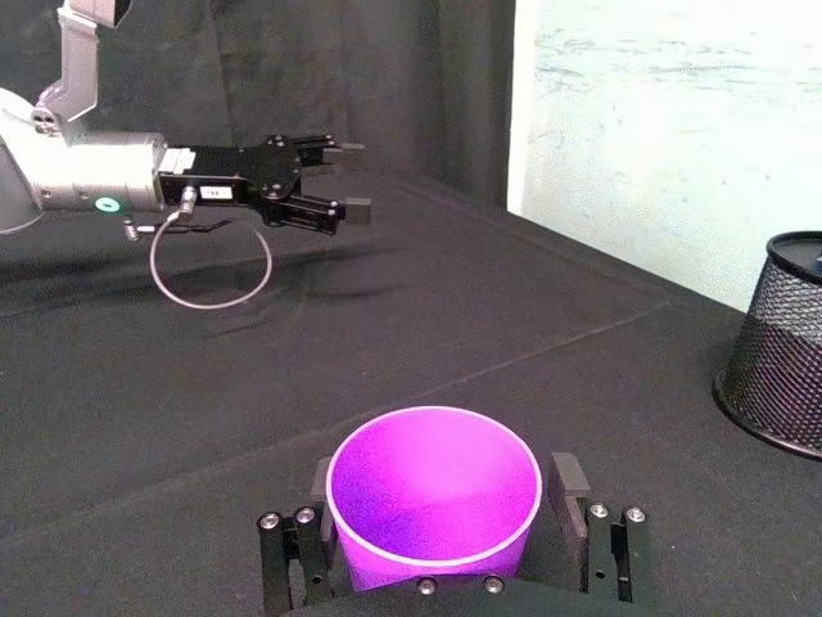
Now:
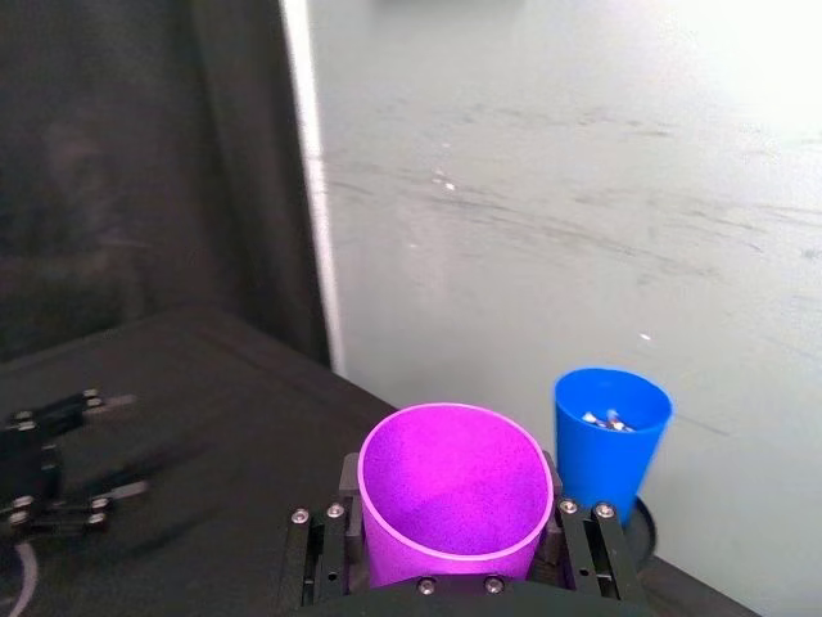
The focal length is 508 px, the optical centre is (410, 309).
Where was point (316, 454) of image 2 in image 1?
[507, 264]
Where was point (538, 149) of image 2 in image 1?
out of view
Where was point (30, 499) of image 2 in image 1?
[280, 187]
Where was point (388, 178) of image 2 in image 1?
[605, 53]
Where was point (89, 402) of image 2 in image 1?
[329, 142]
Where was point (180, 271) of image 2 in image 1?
[385, 136]
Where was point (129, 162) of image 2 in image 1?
[360, 18]
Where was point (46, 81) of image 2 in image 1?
out of view
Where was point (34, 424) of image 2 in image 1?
[286, 145]
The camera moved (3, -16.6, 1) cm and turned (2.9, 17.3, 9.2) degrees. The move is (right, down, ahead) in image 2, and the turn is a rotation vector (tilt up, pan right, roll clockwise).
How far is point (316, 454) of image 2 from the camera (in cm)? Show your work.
Match in image 1: (507, 264)
Lens distortion: small
With the camera's turn undone = (507, 264) rotated by (-2.9, -17.3, -9.2) degrees = (346, 288)
Shift in y = 288 − 454 = -166 px
Pixels from centre = 288 − 309 = -21 px
Depth = (focal length × move down − pixels from centre × move ahead) / shift = (508 × (-16.6) − (-21) × 1) / (-166) = (-8432.8 − (-21)) / (-166) = -8411.8 / (-166) = 50.7 cm
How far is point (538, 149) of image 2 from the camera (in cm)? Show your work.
Match in image 1: out of view, so can't triangulate
Depth by eye ≈ 63.2 cm
